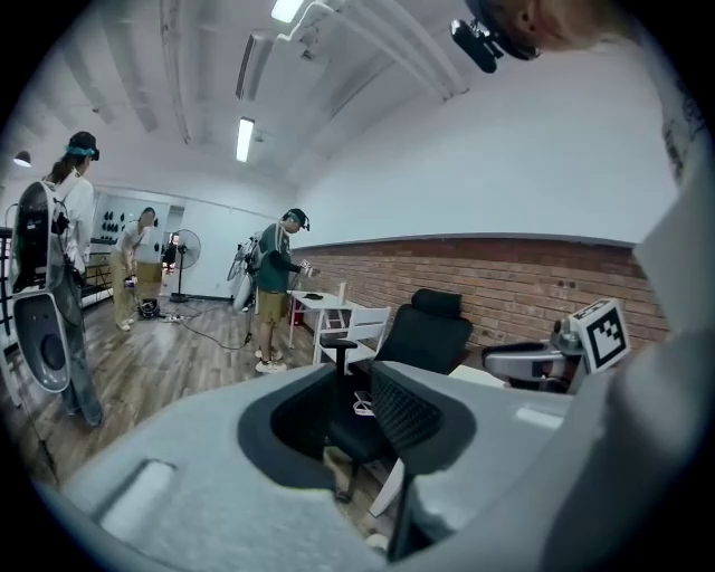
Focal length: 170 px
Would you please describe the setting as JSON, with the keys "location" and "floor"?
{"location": "indoor room", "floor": "wood-look planks"}
How much distance separates the camera from the spot at pixel x=422, y=324? Roughly is fine.
103 cm
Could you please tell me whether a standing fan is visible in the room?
Yes, there is one.
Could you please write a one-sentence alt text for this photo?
A fisheye view of a bright room where several people wearing headgear stand near a table, chairs and equipment.
How far does the camera sit from the black office chair at x=430, y=336? Roughly is fine.
94 cm
